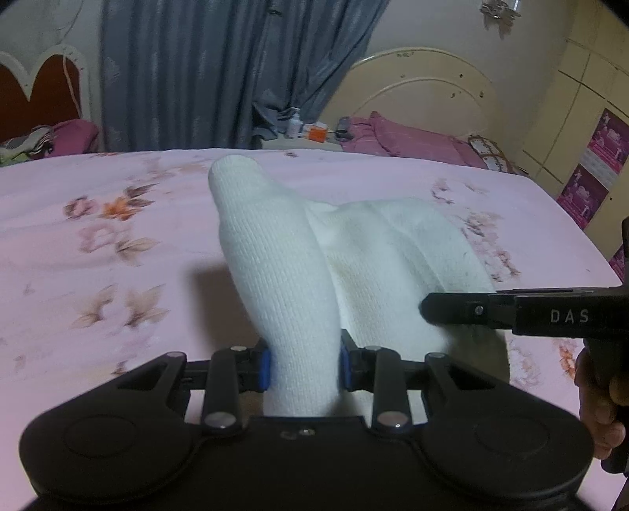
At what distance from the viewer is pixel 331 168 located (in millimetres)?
478

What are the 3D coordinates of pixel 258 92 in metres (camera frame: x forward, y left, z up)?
(1.246, 0.238, 0.849)

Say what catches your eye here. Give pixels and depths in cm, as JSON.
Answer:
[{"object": "white knit garment", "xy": [283, 275], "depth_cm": 13.8}, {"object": "curtain", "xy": [189, 71], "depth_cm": 106.0}, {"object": "pink floral bedsheet", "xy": [98, 275], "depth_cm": 24.6}, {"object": "pink floral bed", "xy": [118, 220], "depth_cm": 29.2}]

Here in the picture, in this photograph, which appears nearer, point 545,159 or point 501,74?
point 501,74

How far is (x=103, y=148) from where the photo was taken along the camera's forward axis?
1.153 meters

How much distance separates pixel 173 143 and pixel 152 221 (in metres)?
1.246

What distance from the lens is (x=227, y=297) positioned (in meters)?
0.270

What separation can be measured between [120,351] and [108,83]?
139.8 cm

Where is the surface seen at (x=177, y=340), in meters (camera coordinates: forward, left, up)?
(0.228, 0.111, -0.065)

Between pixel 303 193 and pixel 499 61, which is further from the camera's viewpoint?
pixel 499 61

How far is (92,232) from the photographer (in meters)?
0.270

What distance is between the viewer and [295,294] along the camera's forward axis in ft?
0.439

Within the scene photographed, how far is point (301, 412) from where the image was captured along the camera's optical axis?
4.46 inches

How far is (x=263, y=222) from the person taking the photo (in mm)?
152

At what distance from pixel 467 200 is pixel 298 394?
0.574 metres

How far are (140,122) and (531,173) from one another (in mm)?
2951

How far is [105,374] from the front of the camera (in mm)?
188

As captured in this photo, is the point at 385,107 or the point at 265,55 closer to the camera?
the point at 265,55
